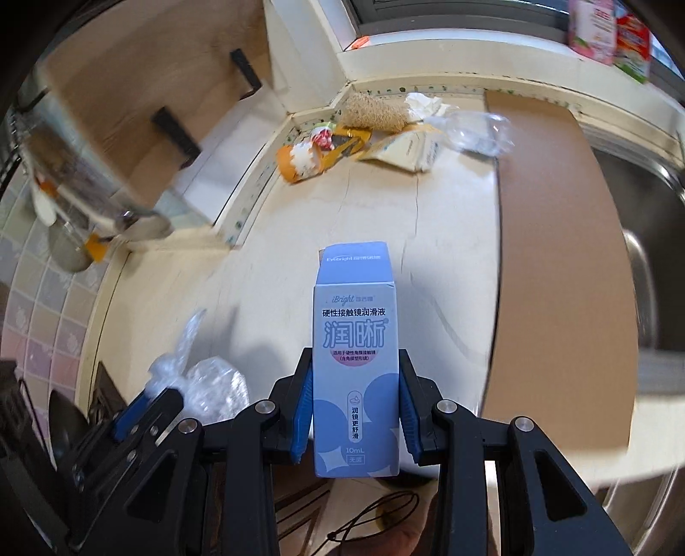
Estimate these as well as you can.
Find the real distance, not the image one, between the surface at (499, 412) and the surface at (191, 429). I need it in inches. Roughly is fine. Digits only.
9

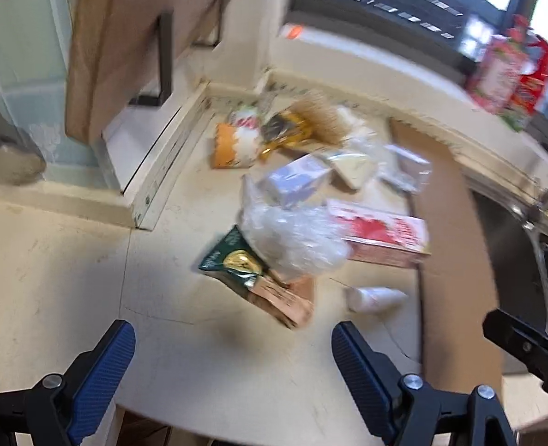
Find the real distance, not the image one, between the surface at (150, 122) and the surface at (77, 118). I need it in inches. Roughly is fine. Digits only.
7

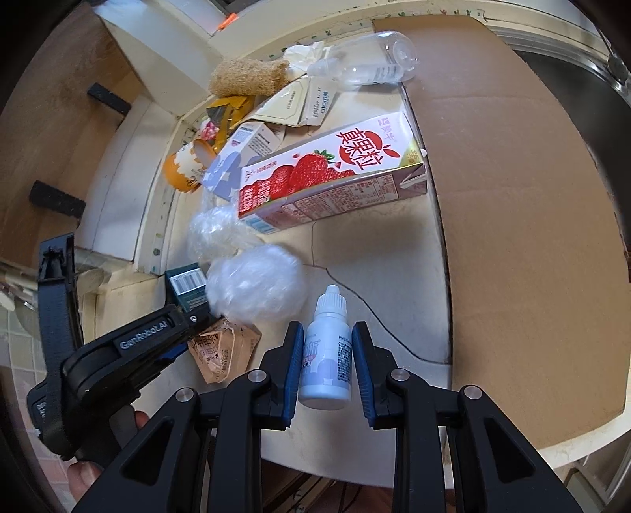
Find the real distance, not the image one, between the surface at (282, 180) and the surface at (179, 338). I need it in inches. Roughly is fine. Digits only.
6

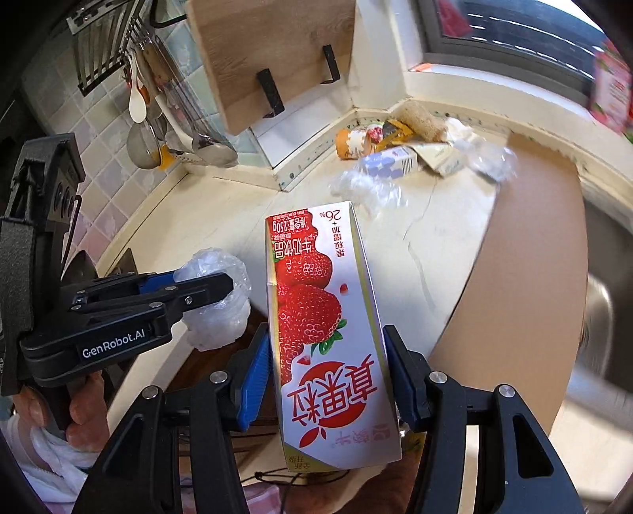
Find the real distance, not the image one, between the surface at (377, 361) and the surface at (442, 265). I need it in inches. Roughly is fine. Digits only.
10

